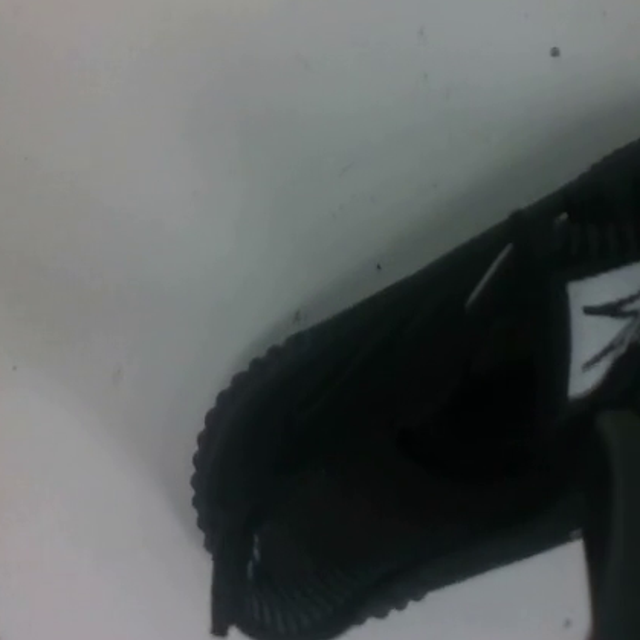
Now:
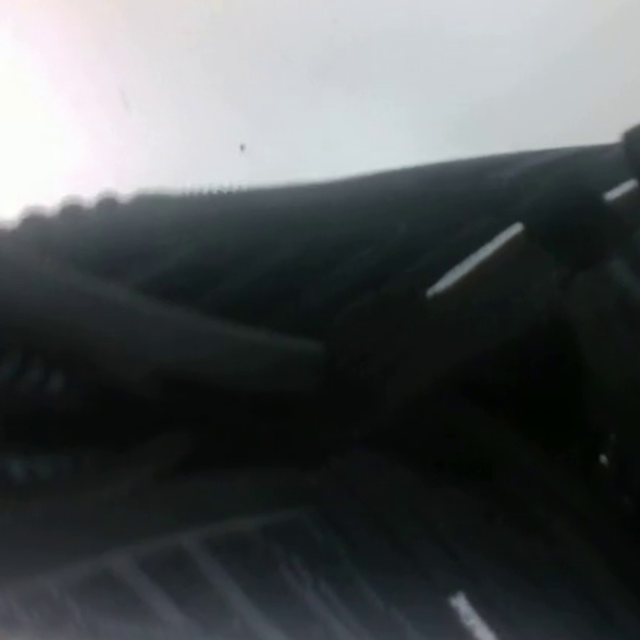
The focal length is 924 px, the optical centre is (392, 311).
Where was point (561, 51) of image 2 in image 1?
out of view
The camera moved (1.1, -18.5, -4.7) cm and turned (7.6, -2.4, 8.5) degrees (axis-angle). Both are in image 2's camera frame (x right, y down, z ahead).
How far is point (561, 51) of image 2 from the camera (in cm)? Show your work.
In image 1: out of view, so can't triangulate
Depth ≈ 51.4 cm
